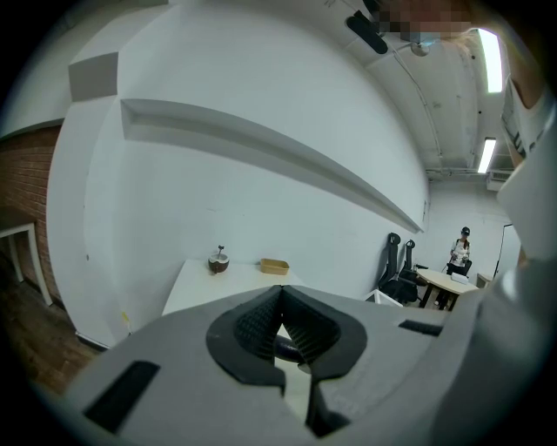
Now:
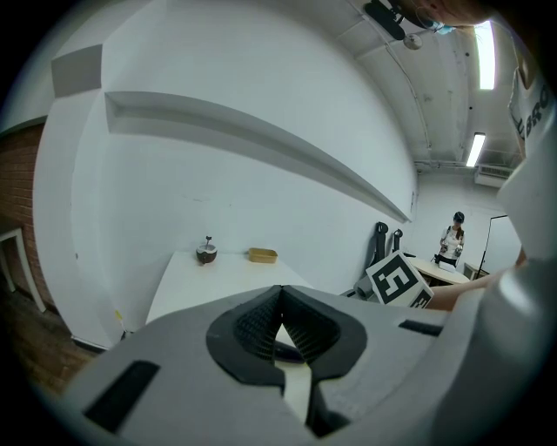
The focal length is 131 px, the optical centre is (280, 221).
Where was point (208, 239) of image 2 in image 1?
[220, 248]
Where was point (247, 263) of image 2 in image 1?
[258, 274]
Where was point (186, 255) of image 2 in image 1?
[198, 264]
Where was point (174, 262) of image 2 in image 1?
[185, 270]
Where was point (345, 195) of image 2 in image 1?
[356, 206]
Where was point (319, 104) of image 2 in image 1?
[331, 115]
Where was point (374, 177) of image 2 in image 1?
[386, 187]
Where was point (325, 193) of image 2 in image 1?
[337, 204]
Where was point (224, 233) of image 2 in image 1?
[235, 242]
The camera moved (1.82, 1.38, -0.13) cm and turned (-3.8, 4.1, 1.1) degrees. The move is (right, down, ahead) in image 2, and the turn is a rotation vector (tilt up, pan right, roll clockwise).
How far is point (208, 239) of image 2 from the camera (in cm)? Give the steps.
Match in image 1: (220, 248)
Lens distortion: too large to triangulate
Estimated depth ≈ 65.4 cm
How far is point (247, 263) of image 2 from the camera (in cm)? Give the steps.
Match in image 1: (258, 274)
Lens distortion: small
With the camera's turn undone = (258, 274) rotated by (3.8, -4.1, -1.1) degrees = (250, 265)
Disparity in x = 250 - 247 = 3 px, too small to triangulate
Estimated depth ≈ 70.1 cm
